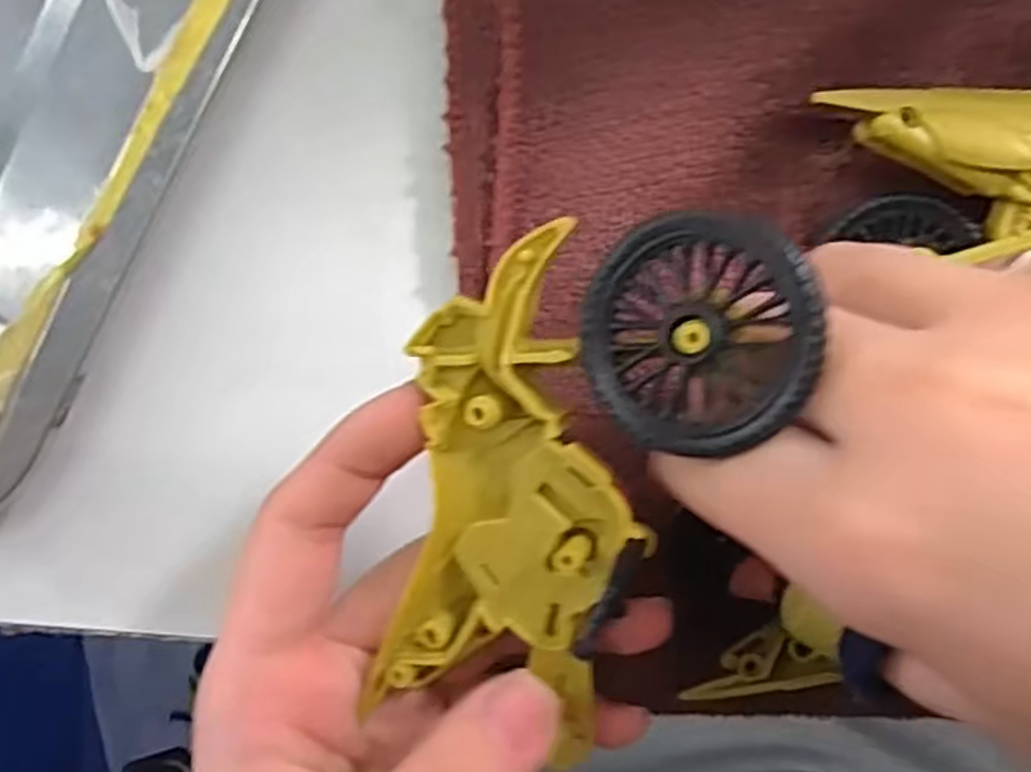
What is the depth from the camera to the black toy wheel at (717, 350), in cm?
13.6
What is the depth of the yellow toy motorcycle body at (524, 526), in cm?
16.0
